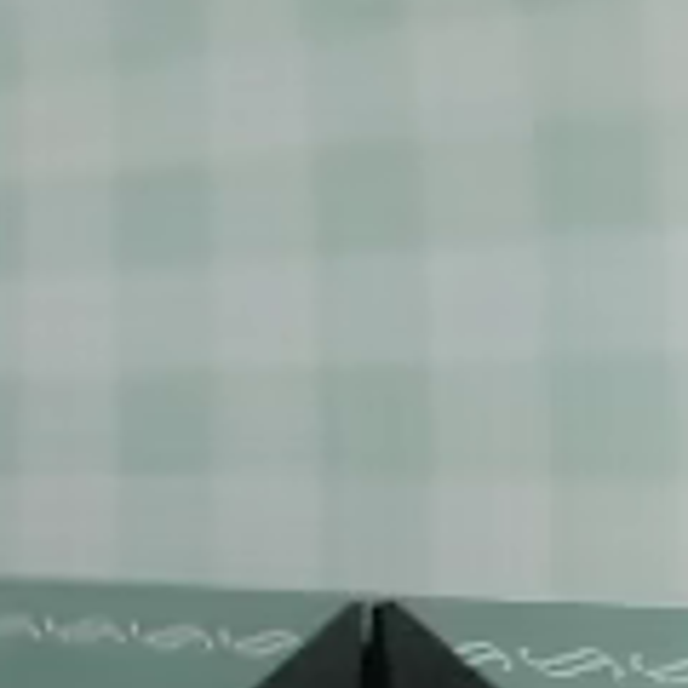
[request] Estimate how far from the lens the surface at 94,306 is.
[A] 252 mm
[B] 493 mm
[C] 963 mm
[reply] [B] 493 mm
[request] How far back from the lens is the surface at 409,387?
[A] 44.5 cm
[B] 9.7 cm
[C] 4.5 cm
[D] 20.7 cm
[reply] [A] 44.5 cm
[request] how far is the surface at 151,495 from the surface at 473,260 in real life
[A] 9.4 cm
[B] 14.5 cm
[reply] [B] 14.5 cm
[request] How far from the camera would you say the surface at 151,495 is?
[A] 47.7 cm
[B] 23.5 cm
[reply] [A] 47.7 cm
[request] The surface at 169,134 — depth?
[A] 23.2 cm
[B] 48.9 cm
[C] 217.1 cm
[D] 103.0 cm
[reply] [B] 48.9 cm
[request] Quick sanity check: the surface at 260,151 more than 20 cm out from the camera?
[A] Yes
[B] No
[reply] [A] Yes
